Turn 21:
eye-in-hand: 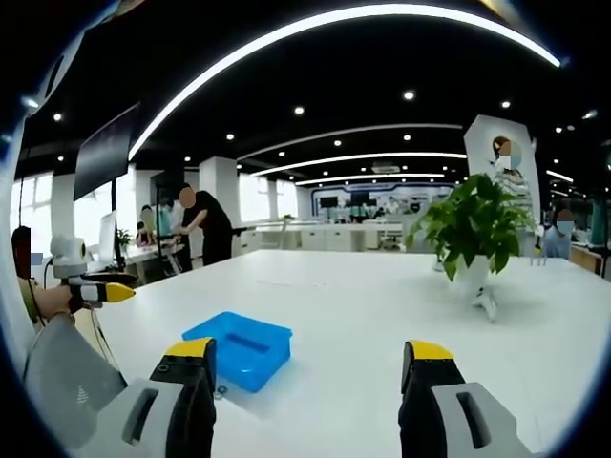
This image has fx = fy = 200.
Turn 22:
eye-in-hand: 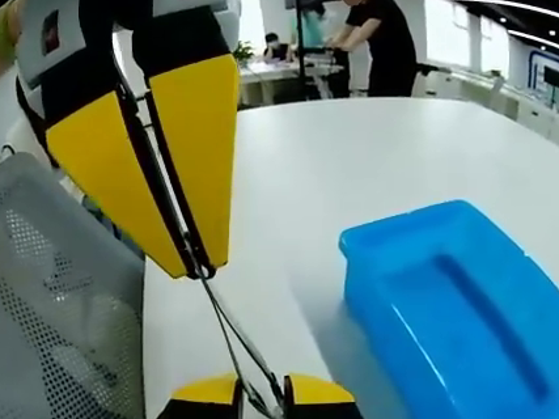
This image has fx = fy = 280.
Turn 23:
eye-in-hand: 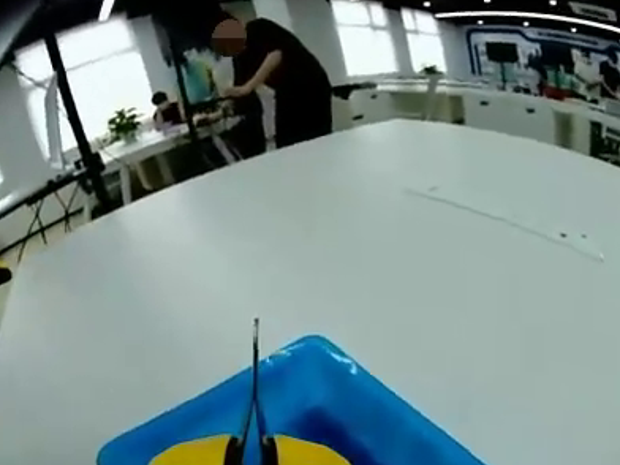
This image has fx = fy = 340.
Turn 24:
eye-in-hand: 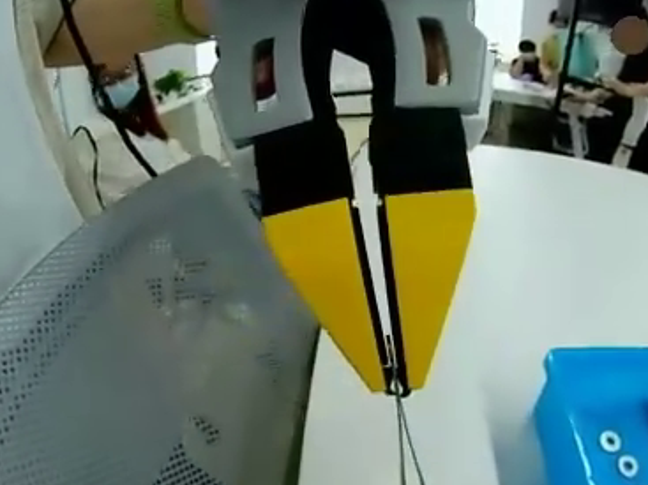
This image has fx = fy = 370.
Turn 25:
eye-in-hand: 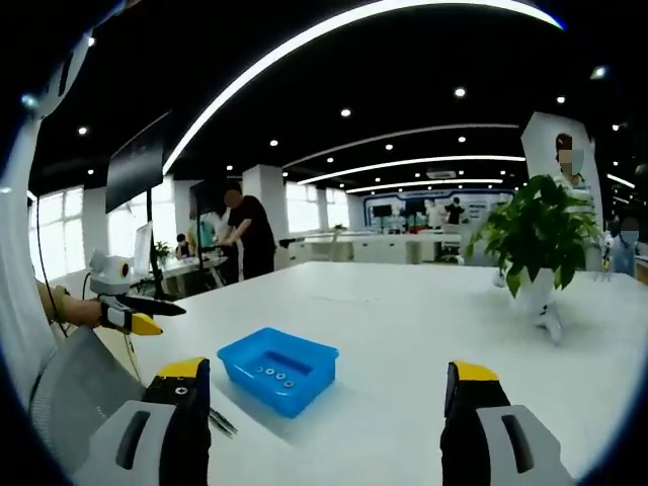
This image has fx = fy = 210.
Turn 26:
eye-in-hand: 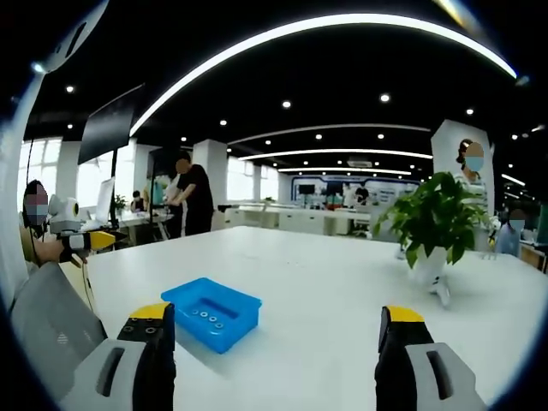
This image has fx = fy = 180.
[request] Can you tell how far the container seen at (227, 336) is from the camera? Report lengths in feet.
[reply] 0.7 feet.
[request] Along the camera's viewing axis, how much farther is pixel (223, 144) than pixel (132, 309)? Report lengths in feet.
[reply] 12.5 feet.
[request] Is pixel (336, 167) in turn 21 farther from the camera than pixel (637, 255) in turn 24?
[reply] Yes.
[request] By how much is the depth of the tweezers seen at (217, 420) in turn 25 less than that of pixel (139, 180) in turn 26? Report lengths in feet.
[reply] 10.7 feet.
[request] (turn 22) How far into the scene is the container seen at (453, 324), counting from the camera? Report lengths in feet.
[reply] 0.5 feet.
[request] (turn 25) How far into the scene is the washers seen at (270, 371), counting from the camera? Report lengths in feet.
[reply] 1.0 feet.
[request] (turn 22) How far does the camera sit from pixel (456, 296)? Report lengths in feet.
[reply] 0.6 feet.
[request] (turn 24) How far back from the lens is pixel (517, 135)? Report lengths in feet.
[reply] 8.4 feet.
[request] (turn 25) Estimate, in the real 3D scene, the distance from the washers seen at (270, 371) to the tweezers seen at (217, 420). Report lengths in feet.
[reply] 0.4 feet.
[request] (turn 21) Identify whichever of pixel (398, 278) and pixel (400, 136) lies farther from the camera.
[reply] Pixel (400, 136).
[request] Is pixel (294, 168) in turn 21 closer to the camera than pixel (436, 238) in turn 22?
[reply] No.
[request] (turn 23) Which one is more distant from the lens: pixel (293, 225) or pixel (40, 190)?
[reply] Pixel (40, 190).
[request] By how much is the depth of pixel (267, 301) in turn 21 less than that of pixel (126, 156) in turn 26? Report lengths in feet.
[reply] 8.1 feet.
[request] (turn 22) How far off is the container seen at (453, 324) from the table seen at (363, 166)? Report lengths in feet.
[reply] 0.8 feet.
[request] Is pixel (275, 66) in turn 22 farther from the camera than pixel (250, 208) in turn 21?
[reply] No.
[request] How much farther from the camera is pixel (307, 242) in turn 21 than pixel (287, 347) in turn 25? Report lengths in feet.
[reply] 8.6 feet.
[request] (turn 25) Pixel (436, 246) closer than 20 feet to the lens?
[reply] Yes.
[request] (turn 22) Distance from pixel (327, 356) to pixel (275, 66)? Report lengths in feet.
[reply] 8.4 feet.
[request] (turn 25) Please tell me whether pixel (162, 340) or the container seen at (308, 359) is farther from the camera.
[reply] Pixel (162, 340).
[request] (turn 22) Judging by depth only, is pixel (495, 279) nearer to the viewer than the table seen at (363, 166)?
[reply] Yes.
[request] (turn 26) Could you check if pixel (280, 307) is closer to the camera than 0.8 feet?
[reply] No.
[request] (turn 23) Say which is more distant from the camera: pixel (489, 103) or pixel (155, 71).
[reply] Pixel (155, 71).
